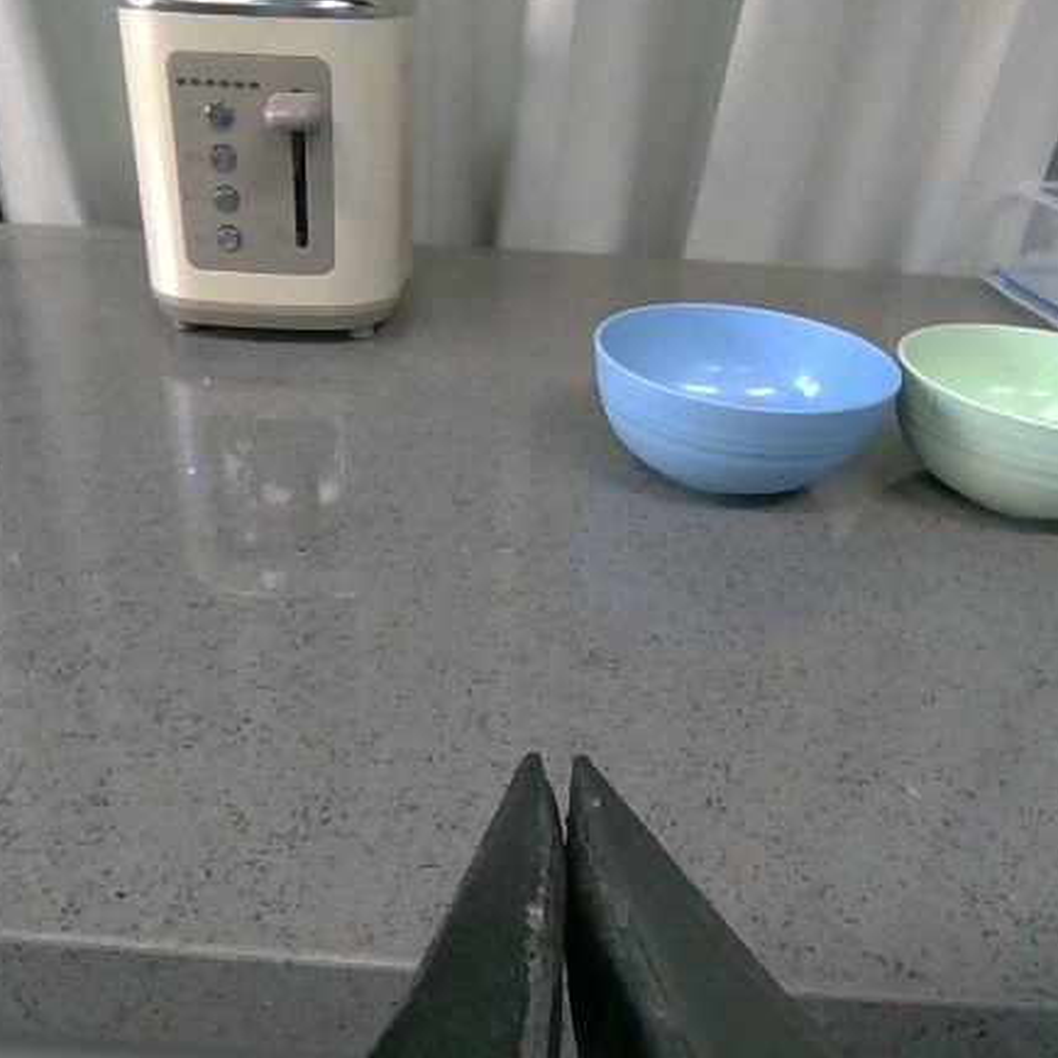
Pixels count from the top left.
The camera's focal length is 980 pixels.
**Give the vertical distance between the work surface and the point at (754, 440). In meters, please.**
approx. 0.043 m

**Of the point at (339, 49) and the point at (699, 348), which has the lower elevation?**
the point at (699, 348)

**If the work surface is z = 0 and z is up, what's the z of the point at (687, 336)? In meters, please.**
approx. 0.044 m

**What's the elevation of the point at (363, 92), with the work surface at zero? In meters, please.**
approx. 0.137 m

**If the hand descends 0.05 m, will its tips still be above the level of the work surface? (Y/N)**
Y

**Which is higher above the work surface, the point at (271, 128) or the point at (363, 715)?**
the point at (271, 128)

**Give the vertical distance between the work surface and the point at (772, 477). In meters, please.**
approx. 0.024 m

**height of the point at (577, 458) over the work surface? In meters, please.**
approx. 0.000 m

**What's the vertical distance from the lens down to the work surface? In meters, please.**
approx. 0.196 m

